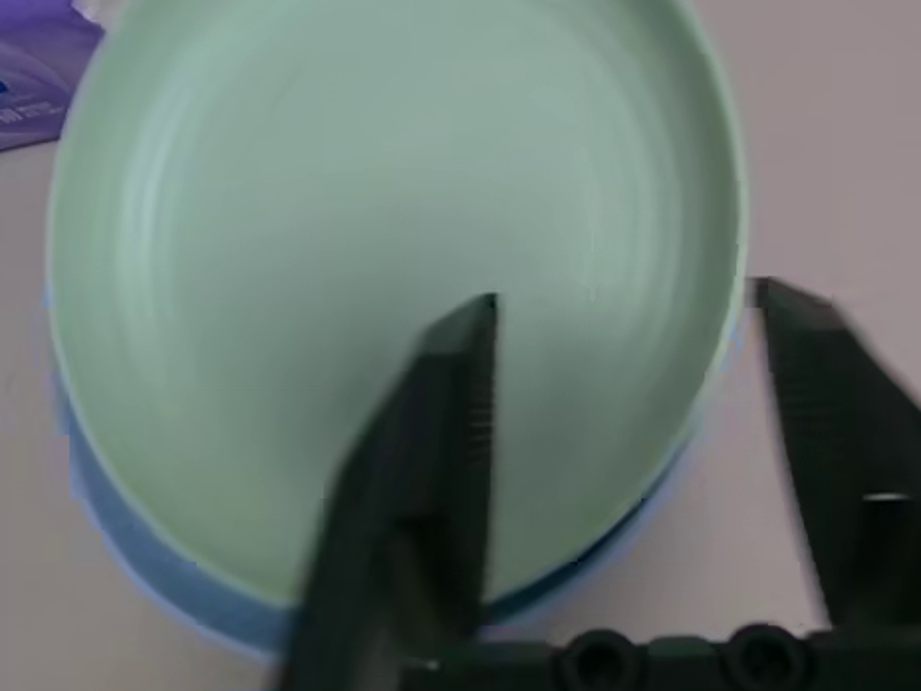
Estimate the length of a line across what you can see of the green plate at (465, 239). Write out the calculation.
Real size: about 19.2 cm
Opposite edges: (48, 290), (746, 205)
Size in pixels = sqrt((746 - 48)^2 + (290 - 205)^2) = 703 px
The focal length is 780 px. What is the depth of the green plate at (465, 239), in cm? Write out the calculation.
Depth = focal length * real size / size in pixels = 780 * 19.2 / 703 = 21.3 cm
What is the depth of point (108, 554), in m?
0.220
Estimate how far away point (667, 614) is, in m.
0.186
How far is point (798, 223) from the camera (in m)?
0.207
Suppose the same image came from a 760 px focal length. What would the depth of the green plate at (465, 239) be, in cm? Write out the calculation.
Depth = focal length * real size / size in pixels = 760 * 19.2 / 703 = 20.8 cm
